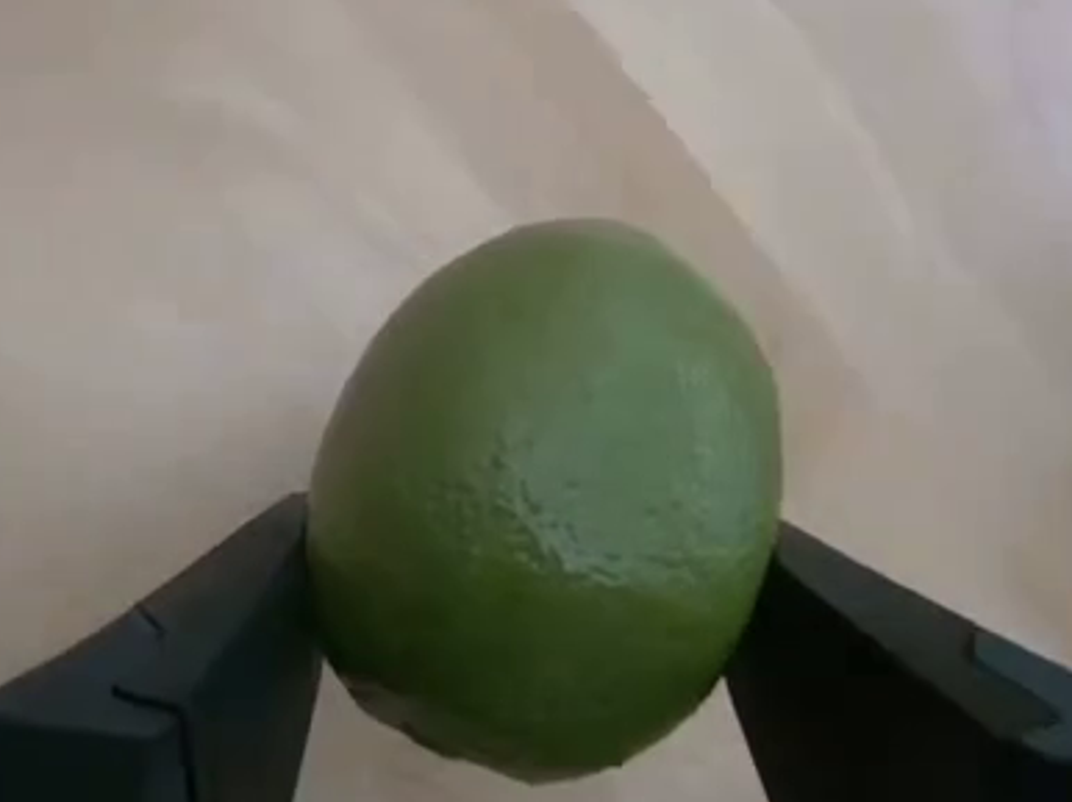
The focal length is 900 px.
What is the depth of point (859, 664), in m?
0.075
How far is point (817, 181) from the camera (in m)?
0.218
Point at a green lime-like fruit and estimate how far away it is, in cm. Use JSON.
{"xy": [545, 487], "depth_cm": 7.8}
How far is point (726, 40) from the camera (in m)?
0.217
